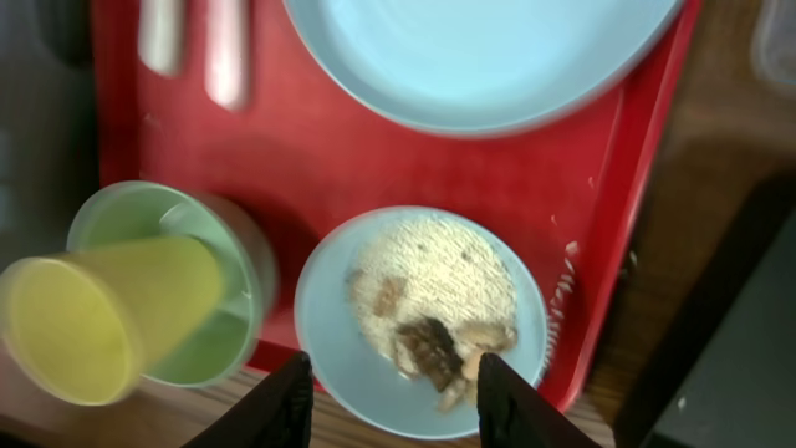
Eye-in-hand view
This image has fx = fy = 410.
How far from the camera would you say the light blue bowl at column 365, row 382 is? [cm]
Around 22.1 centimeters.

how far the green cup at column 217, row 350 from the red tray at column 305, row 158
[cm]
Looks like 12.8 centimeters.

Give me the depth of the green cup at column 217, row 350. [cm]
It's roughly 24.3 centimeters from the lens.

